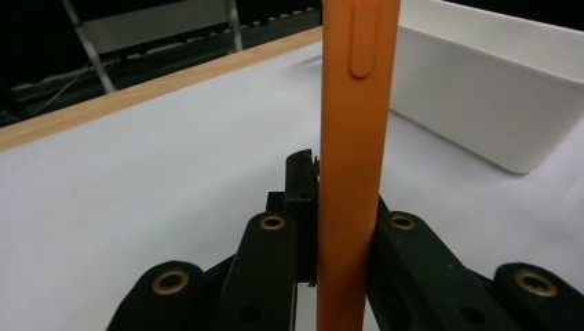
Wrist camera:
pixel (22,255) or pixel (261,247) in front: pixel (261,247)
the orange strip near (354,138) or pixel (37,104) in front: the orange strip near (354,138)
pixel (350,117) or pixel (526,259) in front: pixel (350,117)
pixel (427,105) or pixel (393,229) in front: pixel (393,229)
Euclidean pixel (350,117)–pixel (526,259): 0.23 m
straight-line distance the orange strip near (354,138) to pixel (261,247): 0.03 m
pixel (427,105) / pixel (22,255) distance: 0.37 m
